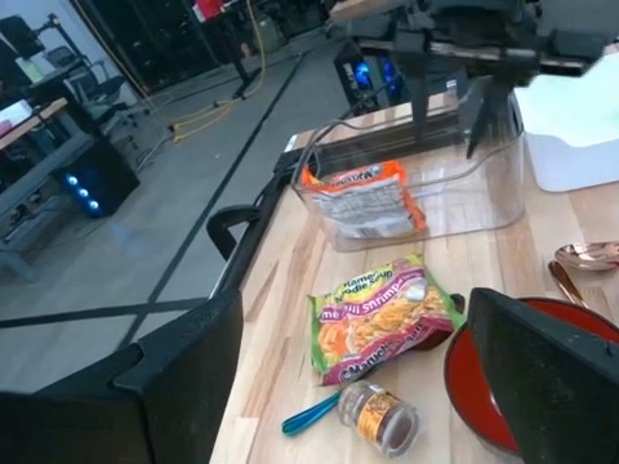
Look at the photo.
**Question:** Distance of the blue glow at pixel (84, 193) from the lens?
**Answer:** roughly 3.48 m

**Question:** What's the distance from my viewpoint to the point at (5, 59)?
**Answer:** roughly 3.66 m

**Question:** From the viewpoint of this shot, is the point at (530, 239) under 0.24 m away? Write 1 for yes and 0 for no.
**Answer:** 0

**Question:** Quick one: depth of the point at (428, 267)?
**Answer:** roughly 0.45 m

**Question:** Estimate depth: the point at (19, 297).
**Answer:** roughly 3.06 m

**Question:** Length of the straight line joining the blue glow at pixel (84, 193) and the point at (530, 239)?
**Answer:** roughly 3.70 m

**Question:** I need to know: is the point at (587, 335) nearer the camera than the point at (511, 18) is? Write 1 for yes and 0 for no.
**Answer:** 1

